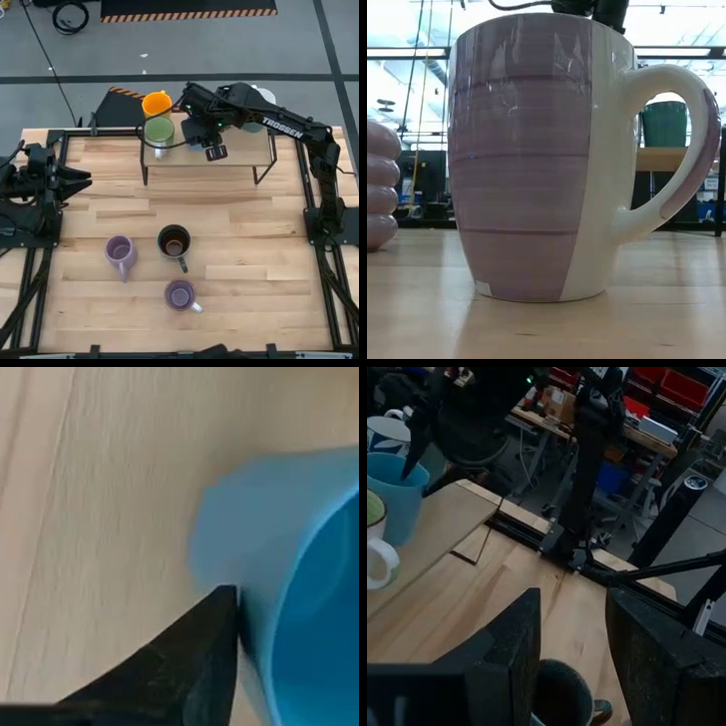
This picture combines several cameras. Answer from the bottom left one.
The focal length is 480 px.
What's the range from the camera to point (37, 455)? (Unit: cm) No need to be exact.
31

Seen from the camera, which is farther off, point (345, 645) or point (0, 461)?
point (0, 461)

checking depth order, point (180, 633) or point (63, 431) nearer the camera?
point (180, 633)

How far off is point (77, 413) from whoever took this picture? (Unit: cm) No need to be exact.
17

